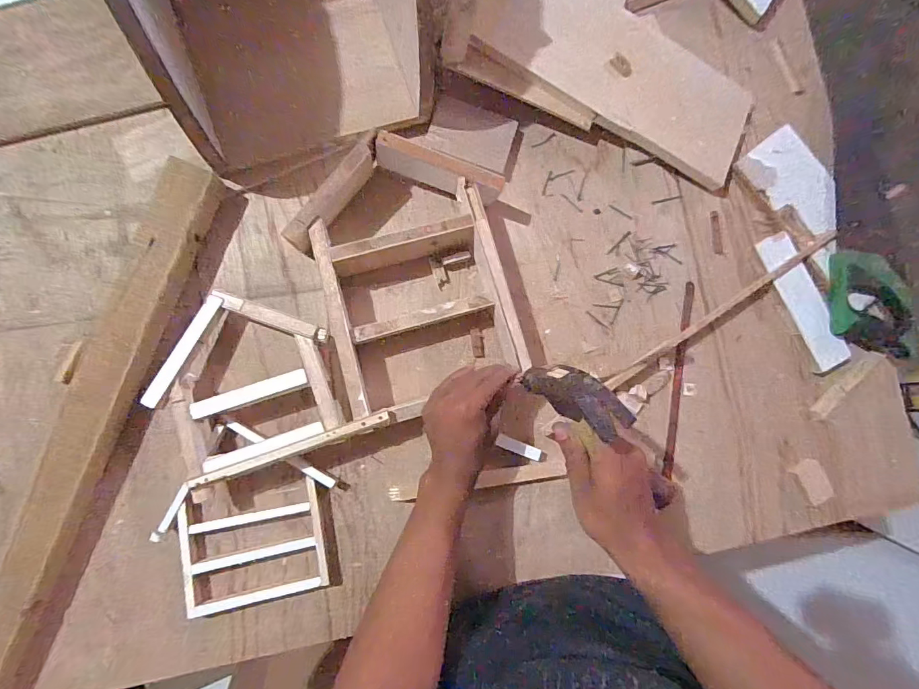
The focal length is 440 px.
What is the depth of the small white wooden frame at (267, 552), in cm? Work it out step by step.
Endpoints: (180, 563), (325, 532)
Physical size ~ 17.7 cm
Size in the image = sqrt((325 - 180)**2 + (563 - 532)**2) = 148 px
Distance = focal length * physical size / size in the image = 440 * 17.7 / 148 = 52.6 cm
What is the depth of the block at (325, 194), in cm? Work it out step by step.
Endpoints: (376, 134), (289, 244)
Physical size ~ 17.1 cm
Size in the image = sqrt((376 - 289)**2 + (244 - 134)**2) = 140 px
Distance = focal length * physical size / size in the image = 440 * 17.1 / 140 = 53.7 cm
